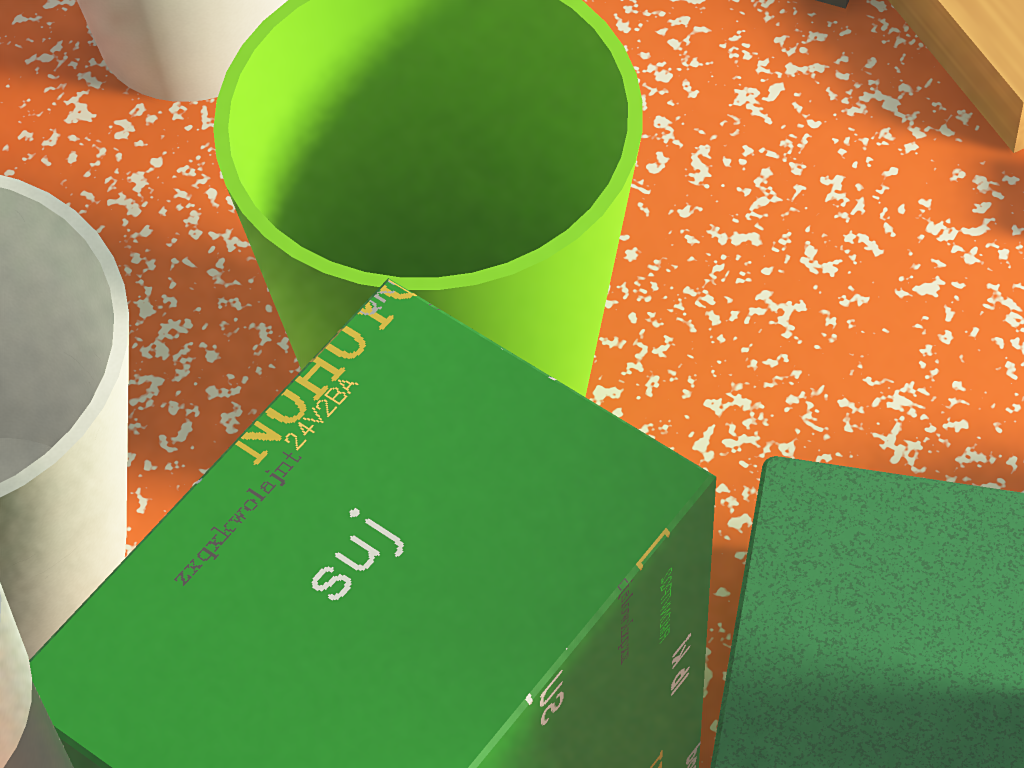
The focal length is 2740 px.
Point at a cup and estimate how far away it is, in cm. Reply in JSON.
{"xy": [435, 165], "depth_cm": 61.8}
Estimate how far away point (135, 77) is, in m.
0.686
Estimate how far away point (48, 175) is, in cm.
67.9
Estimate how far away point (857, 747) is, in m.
0.542
